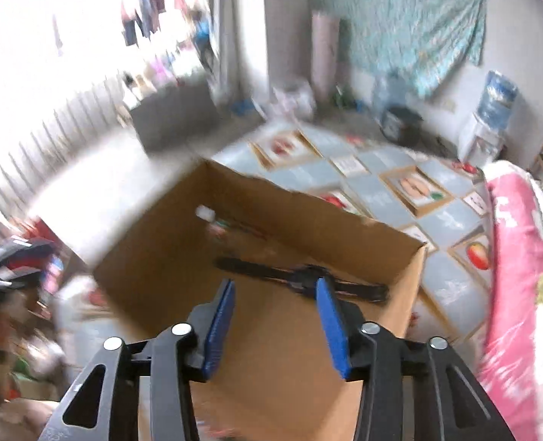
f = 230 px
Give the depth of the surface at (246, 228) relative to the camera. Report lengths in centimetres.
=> 33.8 cm or so.
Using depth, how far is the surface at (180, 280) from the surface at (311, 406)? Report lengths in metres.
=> 0.225 m or so.
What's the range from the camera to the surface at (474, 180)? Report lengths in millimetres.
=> Roughly 360 mm.
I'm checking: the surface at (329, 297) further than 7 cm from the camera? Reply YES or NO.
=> YES
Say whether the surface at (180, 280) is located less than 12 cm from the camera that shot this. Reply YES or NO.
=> NO
